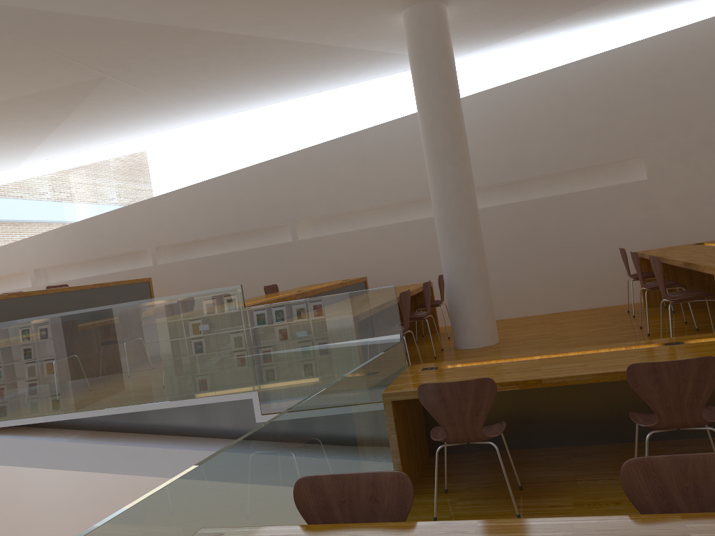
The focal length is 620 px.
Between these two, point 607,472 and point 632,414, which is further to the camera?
point 607,472

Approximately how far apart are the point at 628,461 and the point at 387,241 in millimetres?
6311

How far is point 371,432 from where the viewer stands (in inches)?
134

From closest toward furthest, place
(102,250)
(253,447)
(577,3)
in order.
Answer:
(253,447) < (577,3) < (102,250)

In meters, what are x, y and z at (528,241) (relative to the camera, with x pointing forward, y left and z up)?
(7.43, -2.05, 0.31)

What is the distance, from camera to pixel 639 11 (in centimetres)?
689

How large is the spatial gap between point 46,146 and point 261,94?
331 cm

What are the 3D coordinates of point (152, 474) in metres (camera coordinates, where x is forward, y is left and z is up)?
(4.56, 1.51, -1.52)

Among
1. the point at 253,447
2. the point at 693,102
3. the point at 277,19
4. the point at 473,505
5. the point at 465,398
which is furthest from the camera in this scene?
the point at 693,102

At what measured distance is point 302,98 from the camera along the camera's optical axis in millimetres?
8244

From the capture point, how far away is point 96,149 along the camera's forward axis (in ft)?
30.2

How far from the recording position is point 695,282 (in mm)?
6477

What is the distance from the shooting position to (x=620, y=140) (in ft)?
23.2

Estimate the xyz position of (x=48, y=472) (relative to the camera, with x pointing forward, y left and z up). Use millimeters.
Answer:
(9668, 4824, -3189)

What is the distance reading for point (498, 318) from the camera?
758 cm

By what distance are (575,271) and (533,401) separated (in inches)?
149

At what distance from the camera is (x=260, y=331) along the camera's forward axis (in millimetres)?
4374

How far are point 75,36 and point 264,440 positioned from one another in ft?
16.2

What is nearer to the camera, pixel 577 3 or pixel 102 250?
pixel 577 3

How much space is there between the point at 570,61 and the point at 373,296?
473 cm

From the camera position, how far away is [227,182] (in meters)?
8.52

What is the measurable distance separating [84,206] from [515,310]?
255 inches

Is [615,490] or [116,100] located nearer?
[615,490]
